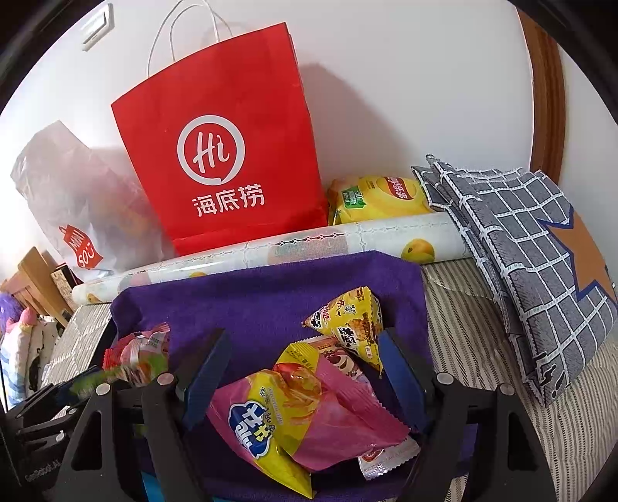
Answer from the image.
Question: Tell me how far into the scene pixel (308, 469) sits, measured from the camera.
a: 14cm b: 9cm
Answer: b

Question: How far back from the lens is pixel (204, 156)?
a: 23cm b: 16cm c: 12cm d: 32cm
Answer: a

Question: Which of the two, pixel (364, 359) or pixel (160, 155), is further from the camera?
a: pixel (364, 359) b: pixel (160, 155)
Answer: b

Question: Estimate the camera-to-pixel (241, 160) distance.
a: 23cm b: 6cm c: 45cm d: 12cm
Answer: a

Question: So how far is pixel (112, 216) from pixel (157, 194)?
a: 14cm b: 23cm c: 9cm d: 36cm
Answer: c

